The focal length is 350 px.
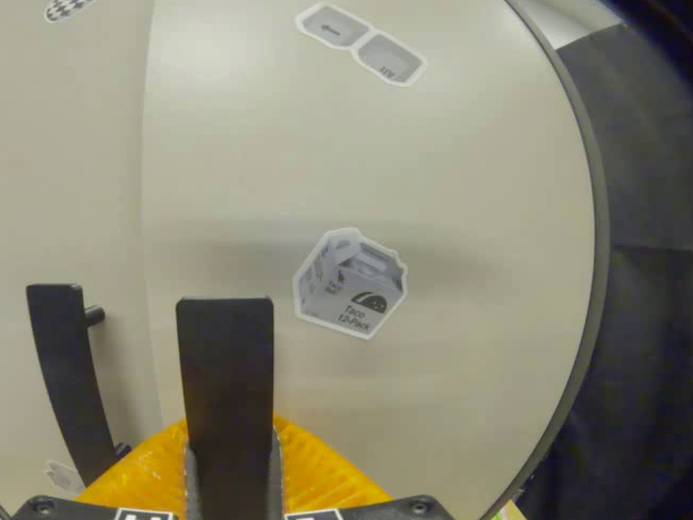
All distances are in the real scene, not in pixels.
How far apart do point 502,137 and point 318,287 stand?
12.8 cm

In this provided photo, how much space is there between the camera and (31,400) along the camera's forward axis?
0.119 meters

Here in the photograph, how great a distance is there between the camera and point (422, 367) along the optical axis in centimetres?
15.5

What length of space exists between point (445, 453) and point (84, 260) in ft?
0.747

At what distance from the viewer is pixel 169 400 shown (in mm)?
133

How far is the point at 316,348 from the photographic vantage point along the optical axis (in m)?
0.144

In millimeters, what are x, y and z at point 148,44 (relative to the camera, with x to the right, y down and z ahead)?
(-83, -128, 119)

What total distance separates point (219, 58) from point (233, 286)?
4.72 inches

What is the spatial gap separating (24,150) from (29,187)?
0.026 m

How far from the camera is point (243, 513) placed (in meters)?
0.099

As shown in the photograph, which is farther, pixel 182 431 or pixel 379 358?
pixel 379 358

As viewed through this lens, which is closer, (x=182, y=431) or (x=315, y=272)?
(x=182, y=431)

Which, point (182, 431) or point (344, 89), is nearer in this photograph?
point (182, 431)

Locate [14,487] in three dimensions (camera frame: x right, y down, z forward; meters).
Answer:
(-0.248, 0.216, 0.114)

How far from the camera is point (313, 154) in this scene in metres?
0.136

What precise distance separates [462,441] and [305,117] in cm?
20.6

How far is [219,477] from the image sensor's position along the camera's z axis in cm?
9.7

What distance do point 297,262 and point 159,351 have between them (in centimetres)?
7.7

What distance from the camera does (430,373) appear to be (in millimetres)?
157

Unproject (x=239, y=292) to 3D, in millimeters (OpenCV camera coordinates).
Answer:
(-44, 15, 135)

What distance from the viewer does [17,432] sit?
0.380 feet
